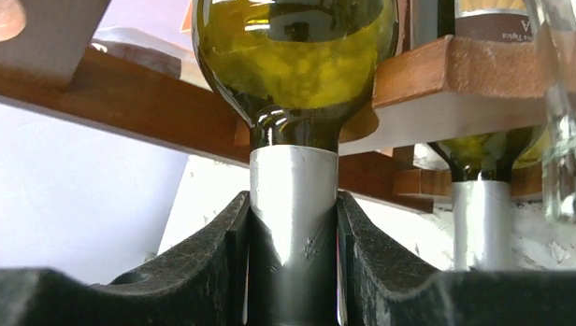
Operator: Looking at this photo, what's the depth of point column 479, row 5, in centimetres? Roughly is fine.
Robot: Around 19 centimetres
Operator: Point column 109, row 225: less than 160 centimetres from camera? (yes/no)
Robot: Yes
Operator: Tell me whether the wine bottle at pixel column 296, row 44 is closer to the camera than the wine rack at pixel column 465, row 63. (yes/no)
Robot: No
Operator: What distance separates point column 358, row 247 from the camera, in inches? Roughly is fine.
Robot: Around 4 inches
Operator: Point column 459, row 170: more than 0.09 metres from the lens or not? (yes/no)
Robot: Yes
